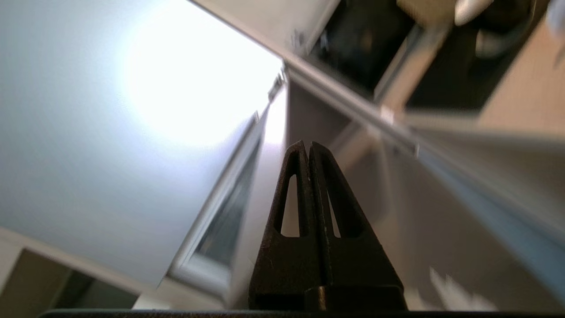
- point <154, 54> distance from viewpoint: 24 inches
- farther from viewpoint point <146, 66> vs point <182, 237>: point <182, 237>
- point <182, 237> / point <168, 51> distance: 18 inches
